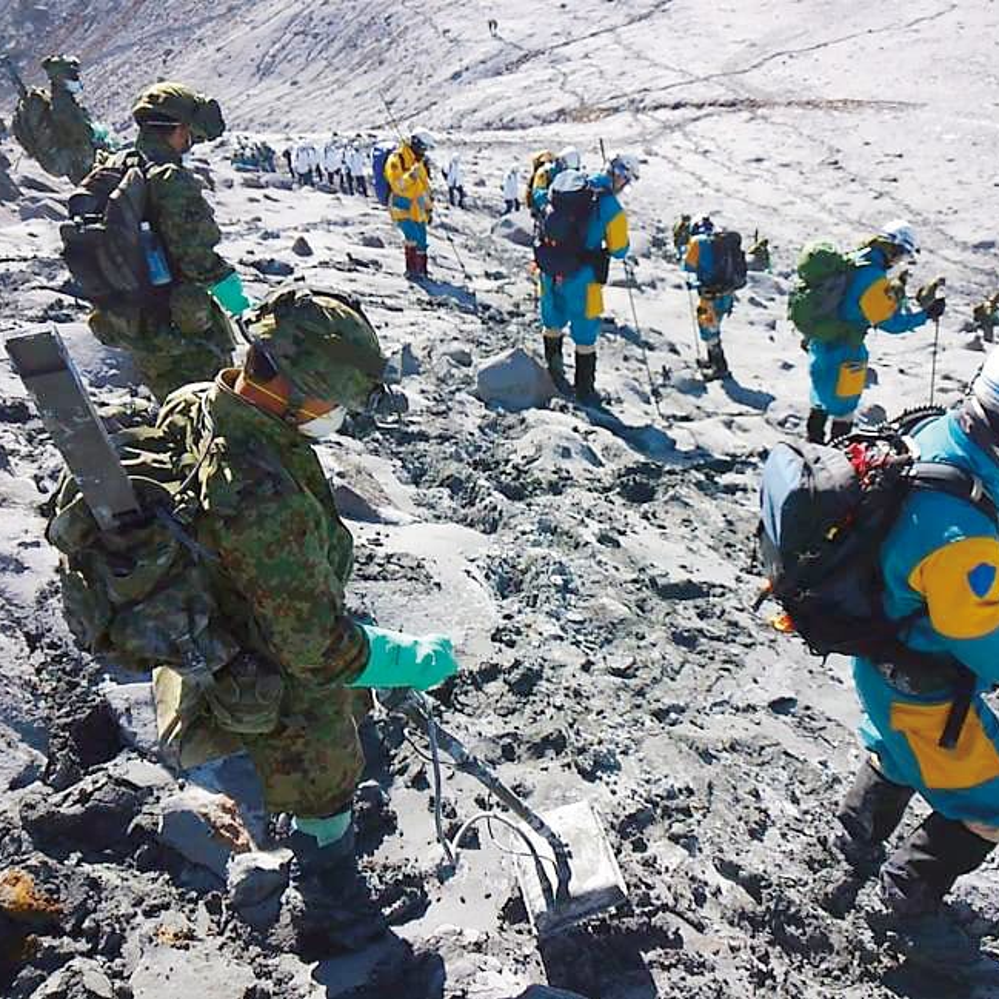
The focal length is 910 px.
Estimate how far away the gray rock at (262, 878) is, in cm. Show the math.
Opposite edges: (224, 878), (287, 878)
Actual span ≈ 22.4 cm
Apparent span = 287 − 224 = 63 px
Depth = focal length × actual span / apparent span = 910 × 22.4 / 63 = 323.6 cm
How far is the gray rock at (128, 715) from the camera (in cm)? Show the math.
Opposite edges: (133, 682), (144, 752)
Actual span ≈ 30.2 cm
Apparent span = √((144 − 133)² + (752 − 682)²) = 71 px
Depth = focal length × actual span / apparent span = 910 × 30.2 / 71 = 387.1 cm
